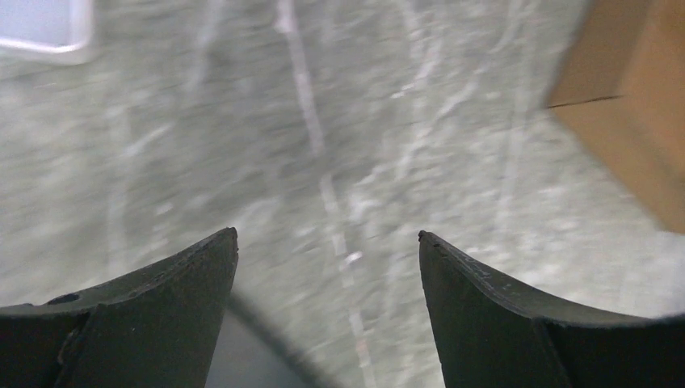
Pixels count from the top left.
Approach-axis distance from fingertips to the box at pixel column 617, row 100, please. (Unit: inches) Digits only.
6.0
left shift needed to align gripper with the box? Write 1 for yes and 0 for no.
0
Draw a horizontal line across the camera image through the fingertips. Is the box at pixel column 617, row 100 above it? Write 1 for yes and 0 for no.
1
